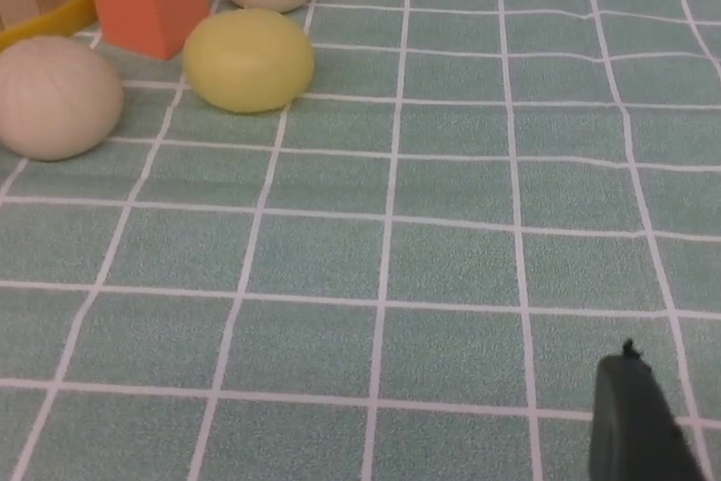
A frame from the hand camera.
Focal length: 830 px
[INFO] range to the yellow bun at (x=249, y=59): 34 centimeters
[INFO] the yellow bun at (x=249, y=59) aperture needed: 5 centimeters
